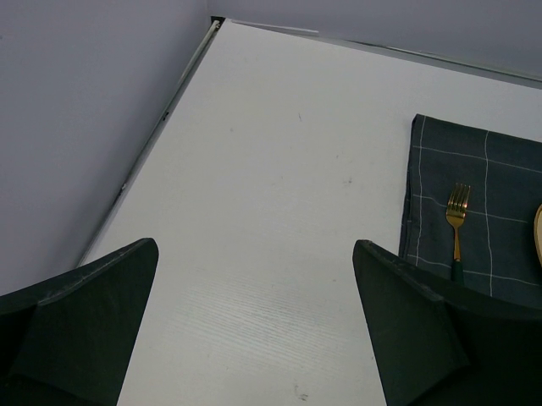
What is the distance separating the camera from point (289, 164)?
0.474 meters

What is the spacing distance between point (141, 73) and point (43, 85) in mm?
185

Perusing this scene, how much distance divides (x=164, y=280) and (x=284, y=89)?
352mm

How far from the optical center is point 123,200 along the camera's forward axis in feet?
1.468

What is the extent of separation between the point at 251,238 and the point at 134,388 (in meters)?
0.208

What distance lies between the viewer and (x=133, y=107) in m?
0.498

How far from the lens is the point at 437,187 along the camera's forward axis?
1.481ft

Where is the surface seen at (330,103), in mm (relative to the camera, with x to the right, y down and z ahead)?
(101, -168, 528)

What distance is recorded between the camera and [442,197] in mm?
445

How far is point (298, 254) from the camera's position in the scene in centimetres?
41.3

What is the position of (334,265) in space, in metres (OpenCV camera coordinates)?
(0.083, 0.070, 0.407)

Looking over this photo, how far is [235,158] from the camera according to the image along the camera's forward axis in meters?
0.478

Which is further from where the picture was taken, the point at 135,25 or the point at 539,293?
the point at 135,25

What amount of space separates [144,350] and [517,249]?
46.7cm

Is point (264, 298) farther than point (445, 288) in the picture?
Yes

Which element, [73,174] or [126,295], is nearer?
[126,295]

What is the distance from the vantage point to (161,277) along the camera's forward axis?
1.304 feet

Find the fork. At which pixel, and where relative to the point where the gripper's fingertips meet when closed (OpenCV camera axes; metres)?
[456, 222], offset (0.252, 0.001, 0.279)
